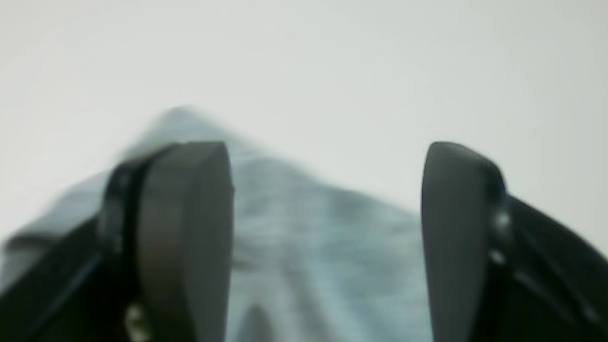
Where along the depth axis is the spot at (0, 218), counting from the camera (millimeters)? Roughly 246 millimeters from the viewpoint.
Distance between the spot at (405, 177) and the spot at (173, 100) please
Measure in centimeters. Somewhere around 11.3 centimeters.
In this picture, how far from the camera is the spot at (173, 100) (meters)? The spot at (173, 100) sits about 0.271 meters away.
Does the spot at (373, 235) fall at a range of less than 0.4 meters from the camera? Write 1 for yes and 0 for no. 1
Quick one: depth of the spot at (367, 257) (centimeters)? 25.1 centimeters or so.
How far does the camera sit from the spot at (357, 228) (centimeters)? Its depth is about 25.5 centimeters.
